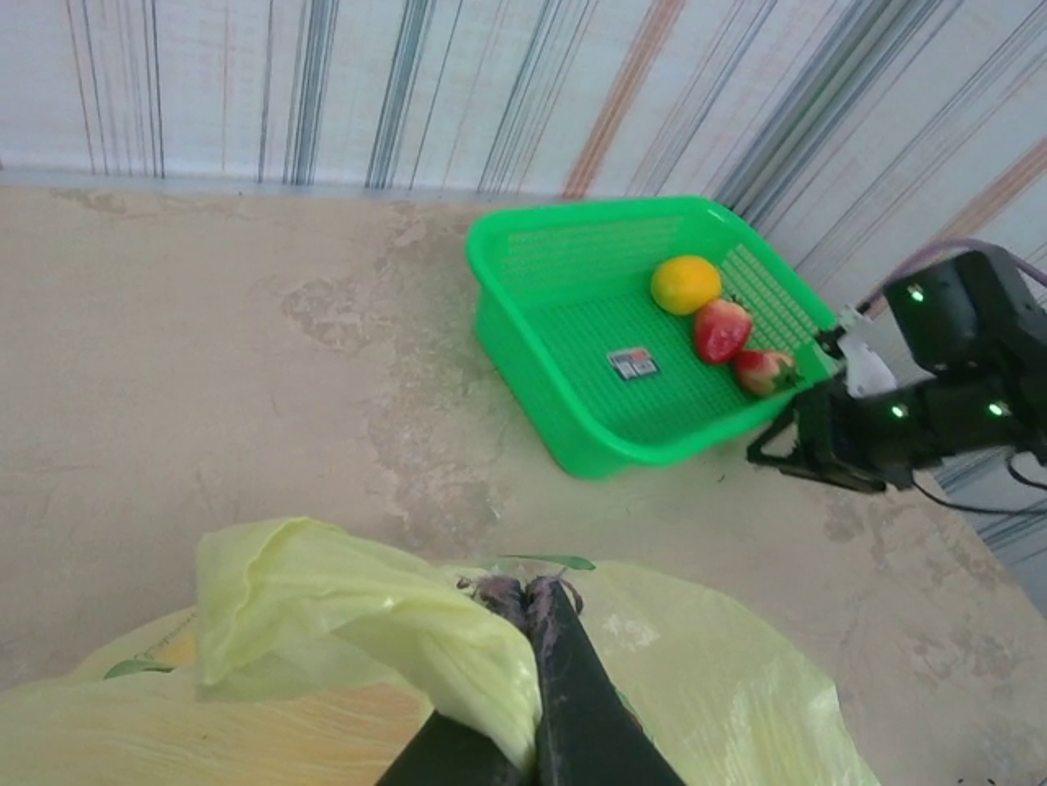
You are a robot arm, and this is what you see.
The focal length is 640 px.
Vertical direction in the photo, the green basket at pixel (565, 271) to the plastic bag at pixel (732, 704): down.
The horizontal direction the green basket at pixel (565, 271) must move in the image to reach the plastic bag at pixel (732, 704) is right.
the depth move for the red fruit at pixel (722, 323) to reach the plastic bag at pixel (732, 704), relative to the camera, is closer
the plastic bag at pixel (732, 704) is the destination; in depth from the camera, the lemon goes closer
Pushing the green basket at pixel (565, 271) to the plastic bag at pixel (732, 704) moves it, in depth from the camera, closer
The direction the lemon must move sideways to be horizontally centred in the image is left.
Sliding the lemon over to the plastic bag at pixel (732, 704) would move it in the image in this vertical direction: down.
